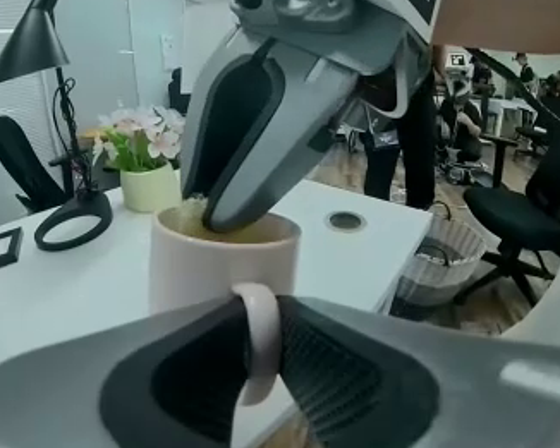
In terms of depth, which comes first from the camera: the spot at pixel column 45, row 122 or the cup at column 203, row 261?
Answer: cup at column 203, row 261
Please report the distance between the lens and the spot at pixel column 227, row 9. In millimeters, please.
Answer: 377
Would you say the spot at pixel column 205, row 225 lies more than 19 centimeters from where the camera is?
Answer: no
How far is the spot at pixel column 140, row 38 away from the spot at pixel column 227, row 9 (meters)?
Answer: 2.731
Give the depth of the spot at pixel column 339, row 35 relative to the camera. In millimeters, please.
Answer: 88
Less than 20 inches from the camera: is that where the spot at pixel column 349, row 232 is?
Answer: yes
